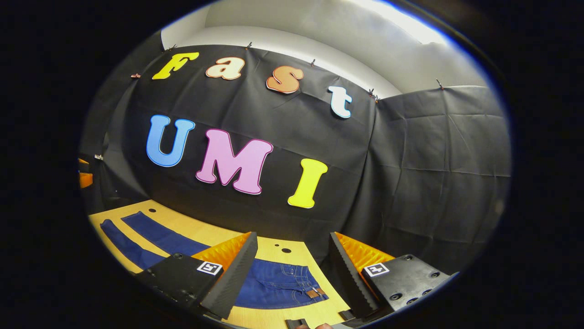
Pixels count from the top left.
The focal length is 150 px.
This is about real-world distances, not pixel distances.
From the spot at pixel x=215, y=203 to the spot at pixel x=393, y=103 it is 1405 mm.
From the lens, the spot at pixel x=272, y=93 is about 738 mm away.
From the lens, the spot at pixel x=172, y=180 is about 626 mm away.
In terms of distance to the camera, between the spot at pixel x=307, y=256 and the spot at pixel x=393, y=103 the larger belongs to the spot at pixel x=393, y=103.
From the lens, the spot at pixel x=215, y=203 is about 705 mm away.
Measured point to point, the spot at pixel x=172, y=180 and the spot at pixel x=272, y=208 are 622 mm apart.
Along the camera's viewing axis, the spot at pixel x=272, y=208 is 774 mm out.
